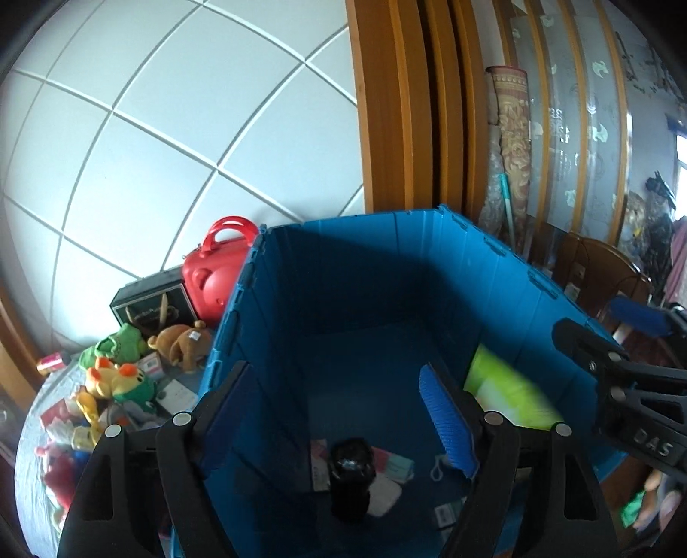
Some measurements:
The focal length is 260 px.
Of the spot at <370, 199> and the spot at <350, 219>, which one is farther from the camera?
spot at <370, 199>
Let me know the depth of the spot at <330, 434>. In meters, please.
0.431
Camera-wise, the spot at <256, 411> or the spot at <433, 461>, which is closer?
spot at <256, 411>
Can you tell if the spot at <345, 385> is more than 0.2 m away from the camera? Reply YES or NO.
YES
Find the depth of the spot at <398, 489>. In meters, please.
0.246
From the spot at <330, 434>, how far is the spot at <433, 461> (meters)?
0.192
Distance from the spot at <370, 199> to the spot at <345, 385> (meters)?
0.533
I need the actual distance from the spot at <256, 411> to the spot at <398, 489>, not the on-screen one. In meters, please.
0.192
